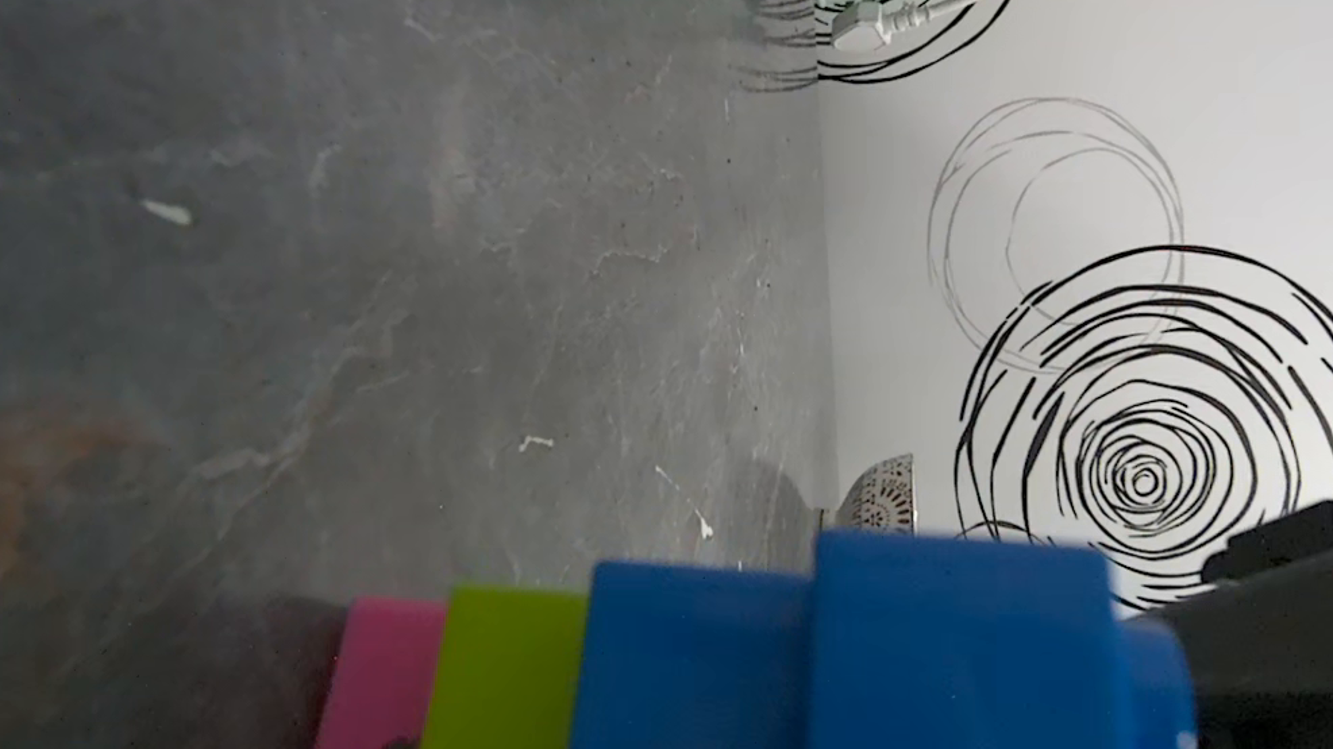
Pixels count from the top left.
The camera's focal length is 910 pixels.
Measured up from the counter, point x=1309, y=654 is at 12.7 centimeters.
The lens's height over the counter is 7.3 centimeters.
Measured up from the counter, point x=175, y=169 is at 0.0 centimeters.
